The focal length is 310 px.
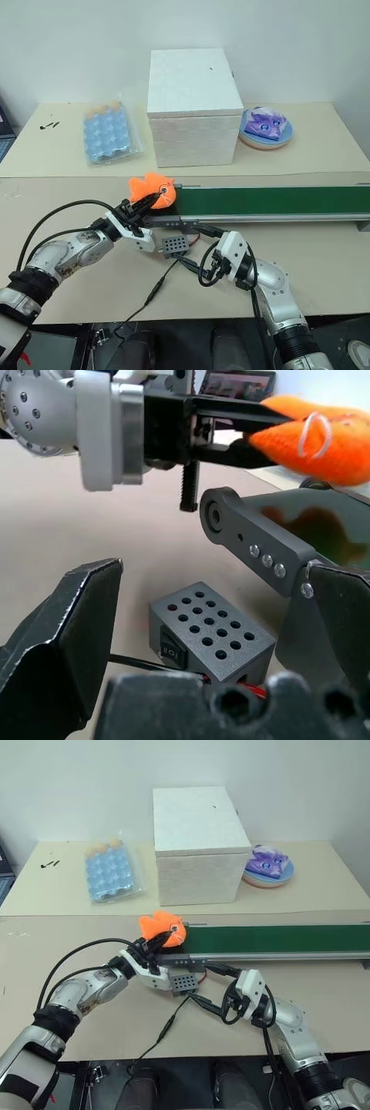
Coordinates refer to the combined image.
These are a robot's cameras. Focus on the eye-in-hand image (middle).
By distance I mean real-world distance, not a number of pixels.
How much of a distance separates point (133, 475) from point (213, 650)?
102 millimetres

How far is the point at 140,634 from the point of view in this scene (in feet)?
0.65

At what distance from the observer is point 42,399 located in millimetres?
175

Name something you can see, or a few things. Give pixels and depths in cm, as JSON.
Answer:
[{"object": "orange plush fish", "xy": [323, 434], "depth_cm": 14.1}, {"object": "grey box", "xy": [210, 636], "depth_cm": 15.3}]

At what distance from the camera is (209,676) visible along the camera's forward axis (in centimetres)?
14.0

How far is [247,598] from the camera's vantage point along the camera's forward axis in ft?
0.73

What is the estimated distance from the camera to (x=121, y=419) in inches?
5.96

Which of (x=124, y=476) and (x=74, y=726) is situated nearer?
(x=74, y=726)

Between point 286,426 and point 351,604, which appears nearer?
point 351,604

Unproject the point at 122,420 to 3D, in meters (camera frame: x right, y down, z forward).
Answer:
(-0.031, -0.067, 0.152)

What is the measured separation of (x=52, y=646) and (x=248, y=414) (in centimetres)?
15.0

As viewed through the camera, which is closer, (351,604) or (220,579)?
(351,604)

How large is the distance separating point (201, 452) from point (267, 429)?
42mm

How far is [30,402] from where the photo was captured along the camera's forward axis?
0.18 m

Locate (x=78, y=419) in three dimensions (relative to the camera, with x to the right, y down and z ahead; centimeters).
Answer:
(-5.4, -6.9, 15.4)

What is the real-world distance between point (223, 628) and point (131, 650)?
0.07 metres

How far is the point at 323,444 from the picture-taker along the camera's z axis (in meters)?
0.14

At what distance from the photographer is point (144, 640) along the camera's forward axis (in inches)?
7.63
